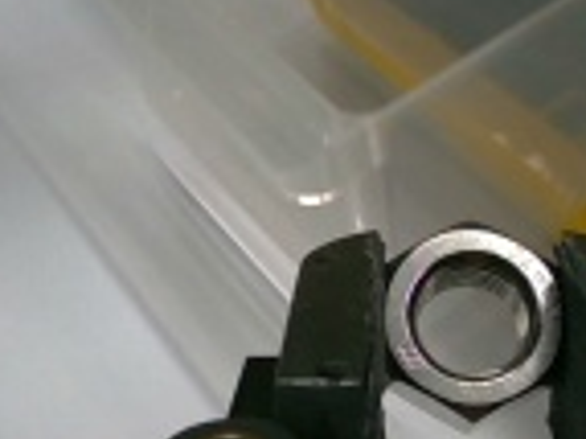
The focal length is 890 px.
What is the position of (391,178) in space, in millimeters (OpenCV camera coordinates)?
(18, -7, 157)

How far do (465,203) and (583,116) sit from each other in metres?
0.036

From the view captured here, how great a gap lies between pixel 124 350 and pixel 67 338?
17mm

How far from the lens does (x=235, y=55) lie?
15.9cm

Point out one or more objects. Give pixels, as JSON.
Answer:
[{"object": "pulled-out clear drawer", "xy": [350, 10]}, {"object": "steel hex nut", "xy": [473, 313]}]

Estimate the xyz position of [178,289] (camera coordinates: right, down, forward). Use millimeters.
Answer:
(-31, 20, 257)

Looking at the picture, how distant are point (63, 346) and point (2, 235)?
0.047 metres

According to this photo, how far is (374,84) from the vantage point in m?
0.301

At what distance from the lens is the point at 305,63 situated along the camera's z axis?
311 millimetres

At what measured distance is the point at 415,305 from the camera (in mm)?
84

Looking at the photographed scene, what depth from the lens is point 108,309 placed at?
0.256 metres

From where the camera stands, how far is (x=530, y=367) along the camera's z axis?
3.28 inches

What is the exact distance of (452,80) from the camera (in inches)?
5.80

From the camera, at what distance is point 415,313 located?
84 mm
